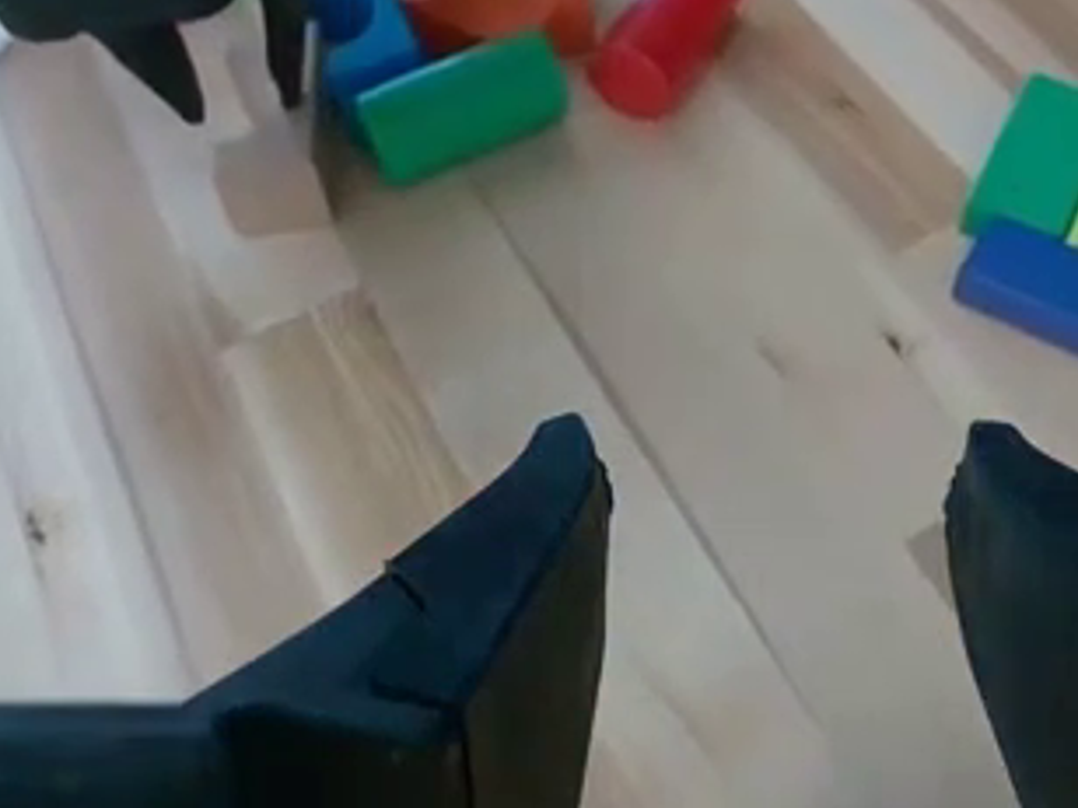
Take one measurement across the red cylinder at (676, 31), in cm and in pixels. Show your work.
Actual size ≈ 3.2 cm
Edges: (635, 0), (713, 59)
Size in pixels = sqrt((713 - 635)^2 + (59 - 0)^2) = 98 px
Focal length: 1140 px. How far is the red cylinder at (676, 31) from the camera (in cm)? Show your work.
Depth = focal length * actual size / size in pixels = 1140 * 3.2 / 98 = 37.2 cm
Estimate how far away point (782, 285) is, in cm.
33.1
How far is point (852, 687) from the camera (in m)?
0.26
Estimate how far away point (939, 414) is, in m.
0.30
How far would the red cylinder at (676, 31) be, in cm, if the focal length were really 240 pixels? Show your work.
Depth = focal length * actual size / size in pixels = 240 * 3.2 / 98 = 7.8 cm
